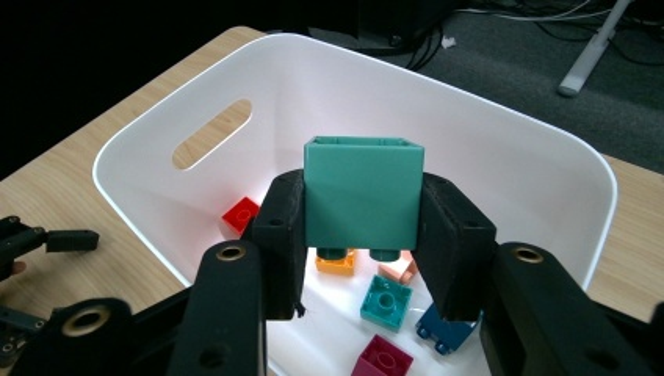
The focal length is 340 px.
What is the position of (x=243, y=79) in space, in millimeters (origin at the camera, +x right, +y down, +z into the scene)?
(-71, -90, 277)

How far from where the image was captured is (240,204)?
328 mm

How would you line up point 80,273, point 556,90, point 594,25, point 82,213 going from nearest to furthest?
point 80,273
point 82,213
point 556,90
point 594,25

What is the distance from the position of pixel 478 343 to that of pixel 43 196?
0.483 metres

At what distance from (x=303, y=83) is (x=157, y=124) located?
0.404 feet

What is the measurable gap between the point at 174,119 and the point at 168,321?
212 mm

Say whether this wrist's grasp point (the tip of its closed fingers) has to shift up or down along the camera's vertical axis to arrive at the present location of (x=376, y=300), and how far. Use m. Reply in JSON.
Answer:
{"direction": "down", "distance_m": 0.079}

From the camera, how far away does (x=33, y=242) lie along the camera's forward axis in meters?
0.306

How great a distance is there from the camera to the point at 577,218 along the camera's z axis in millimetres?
182

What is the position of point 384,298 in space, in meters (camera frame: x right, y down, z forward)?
(0.042, 0.086, 0.266)

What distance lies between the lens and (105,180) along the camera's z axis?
0.205m

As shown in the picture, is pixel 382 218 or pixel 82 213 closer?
pixel 382 218

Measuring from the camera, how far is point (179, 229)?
0.281 metres

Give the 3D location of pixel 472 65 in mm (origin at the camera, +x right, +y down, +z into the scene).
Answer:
(621, -543, 1481)

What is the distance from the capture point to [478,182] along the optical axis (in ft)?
0.804

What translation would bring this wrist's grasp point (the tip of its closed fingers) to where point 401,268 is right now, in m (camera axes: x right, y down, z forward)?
(0.046, 0.053, 0.150)

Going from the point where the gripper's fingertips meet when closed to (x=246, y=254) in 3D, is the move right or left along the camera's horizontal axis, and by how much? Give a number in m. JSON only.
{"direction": "left", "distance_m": 0.027}

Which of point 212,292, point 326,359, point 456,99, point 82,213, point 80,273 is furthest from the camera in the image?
point 82,213

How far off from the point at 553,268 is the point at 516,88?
1539 millimetres

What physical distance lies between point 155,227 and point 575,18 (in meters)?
1.994

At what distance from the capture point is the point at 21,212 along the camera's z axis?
0.386 meters

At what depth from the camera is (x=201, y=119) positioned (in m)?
0.264

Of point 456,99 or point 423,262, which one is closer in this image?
point 423,262

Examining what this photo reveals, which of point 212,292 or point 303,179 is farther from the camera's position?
point 303,179

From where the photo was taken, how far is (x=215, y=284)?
63 mm

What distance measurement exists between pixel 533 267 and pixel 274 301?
0.057 metres

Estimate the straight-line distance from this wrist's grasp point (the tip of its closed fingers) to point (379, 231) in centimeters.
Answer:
1.3
